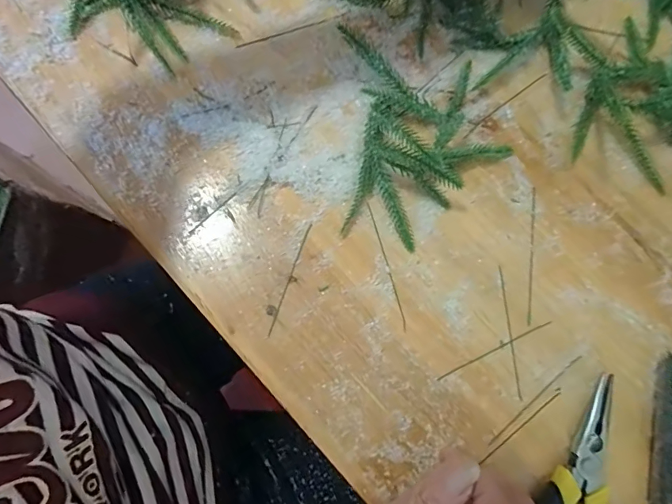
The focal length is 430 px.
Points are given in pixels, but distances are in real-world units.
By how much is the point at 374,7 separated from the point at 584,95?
0.177 meters

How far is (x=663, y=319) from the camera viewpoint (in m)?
0.301

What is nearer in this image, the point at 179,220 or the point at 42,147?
the point at 179,220

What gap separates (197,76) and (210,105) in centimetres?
2.7

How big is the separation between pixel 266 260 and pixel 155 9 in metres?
0.210

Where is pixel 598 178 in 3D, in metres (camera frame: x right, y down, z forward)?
(0.196, -0.055, 0.319)

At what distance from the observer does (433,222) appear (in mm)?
309

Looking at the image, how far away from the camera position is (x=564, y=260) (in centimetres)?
30.6

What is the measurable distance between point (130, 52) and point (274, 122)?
0.124 m

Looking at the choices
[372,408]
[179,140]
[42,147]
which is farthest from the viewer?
[42,147]

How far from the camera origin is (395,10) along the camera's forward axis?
337 millimetres

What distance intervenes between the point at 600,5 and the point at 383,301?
302 millimetres

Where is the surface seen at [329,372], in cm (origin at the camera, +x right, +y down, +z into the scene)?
(-0.5, 8.1, 28.8)

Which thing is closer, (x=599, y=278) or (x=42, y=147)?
(x=599, y=278)

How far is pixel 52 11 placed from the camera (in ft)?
1.090

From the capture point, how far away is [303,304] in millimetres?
297

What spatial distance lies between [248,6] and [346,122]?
126mm

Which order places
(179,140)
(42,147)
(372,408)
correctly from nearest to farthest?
(372,408) → (179,140) → (42,147)

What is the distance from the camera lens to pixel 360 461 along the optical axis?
0.919ft

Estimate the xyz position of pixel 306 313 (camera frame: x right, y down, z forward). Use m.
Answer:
(-0.020, 0.042, 0.296)

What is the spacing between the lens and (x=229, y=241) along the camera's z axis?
305 millimetres

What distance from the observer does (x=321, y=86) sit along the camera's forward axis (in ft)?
1.071

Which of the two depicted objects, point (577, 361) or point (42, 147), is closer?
point (577, 361)
